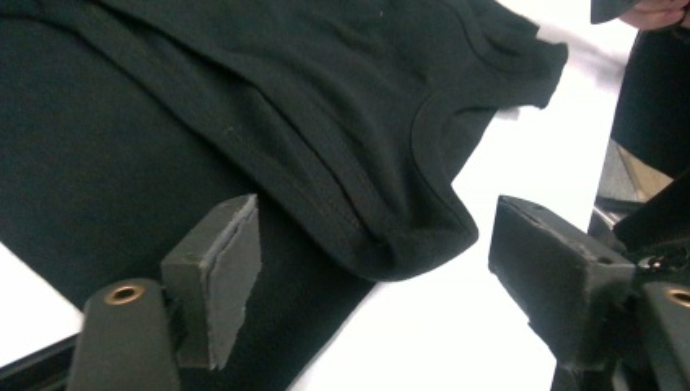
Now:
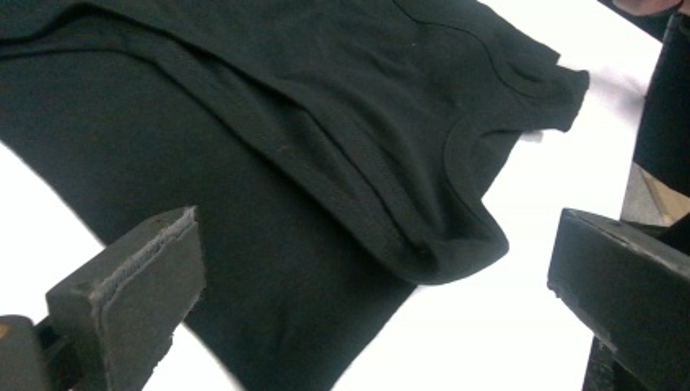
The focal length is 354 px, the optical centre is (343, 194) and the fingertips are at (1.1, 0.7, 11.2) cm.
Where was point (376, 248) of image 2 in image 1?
[330, 242]
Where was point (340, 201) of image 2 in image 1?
[291, 188]
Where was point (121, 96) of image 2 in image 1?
[35, 71]
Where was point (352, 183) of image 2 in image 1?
[305, 168]
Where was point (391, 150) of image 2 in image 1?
[353, 130]
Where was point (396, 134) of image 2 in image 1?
[359, 112]
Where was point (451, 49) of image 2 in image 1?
[422, 20]
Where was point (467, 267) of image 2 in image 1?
[430, 261]
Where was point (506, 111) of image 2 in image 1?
[481, 87]
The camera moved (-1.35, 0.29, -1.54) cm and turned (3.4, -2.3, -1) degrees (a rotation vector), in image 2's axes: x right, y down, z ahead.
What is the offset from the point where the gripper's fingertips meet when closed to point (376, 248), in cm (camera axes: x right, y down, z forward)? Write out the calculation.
Same point in image 1: (330, 242)
Lens distortion: small
Corrected for the turn = (330, 242) rotated by (-3.4, 2.3, 1) degrees = (343, 263)
Parallax in x = 343 - 376 = -33 px
Pixels from centre = 343 - 343 = 0 px
Depth = (focal length * move right - pixels from centre * move ahead) / parallax = (354 * (-1.35) - 0 * (-1.54)) / (-33) = (-477.9 - 0) / (-33) = -477.9 / (-33) = 14.5 cm
Right of the camera = (x - centre x) * depth / focal length = (376 - 343) * 14.5 / 354 = 1.4 cm
Down from the camera = (y - centre y) * depth / focal length = (248 - 194) * 14.5 / 354 = 2.2 cm
From the fingertips = (right, down, depth) - fingertips = (1.4, 2.2, 14.5) - (1.1, 0.7, 11.2) = (0.3, 1.5, 3.3) cm
Would the fingertips close on that exact spot? no
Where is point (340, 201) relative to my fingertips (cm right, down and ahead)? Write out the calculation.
Same point in image 1: (291, 188)
Lens distortion: small
Corrected for the turn = (291, 188) rotated by (-3.4, 2.3, 1) degrees = (305, 208)
Parallax in x = 305 - 340 = -35 px
Pixels from centre = 305 - 343 = -38 px
Depth = (focal length * move right - pixels from centre * move ahead) / parallax = (354 * (-1.35) - (-38) * (-1.54)) / (-35) = (-477.9 - 58.52) / (-35) = -536.42 / (-35) = 15.3 cm
Right of the camera = (x - centre x) * depth / focal length = (340 - 343) * 15.3 / 354 = -0.1 cm
Down from the camera = (y - centre y) * depth / focal length = (201 - 194) * 15.3 / 354 = 0.3 cm
From the fingertips = (right, down, depth) - fingertips = (-0.1, 0.3, 15.3) - (1.1, 0.7, 11.2) = (-1.2, -0.4, 4.1) cm
Would the fingertips close on that exact spot? no
